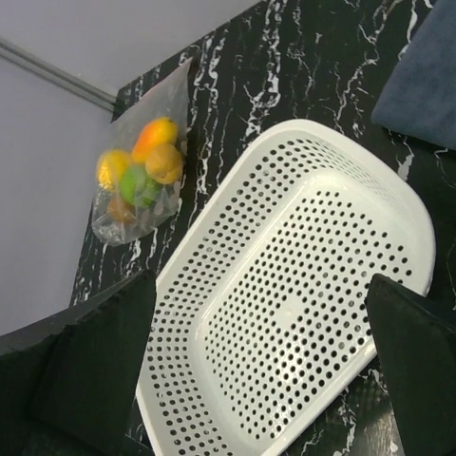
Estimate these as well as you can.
- The white basket located at (x=260, y=337) — how far ahead of the fingertips along the approach axis? [cm] Format: JSON
- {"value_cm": 10.3}
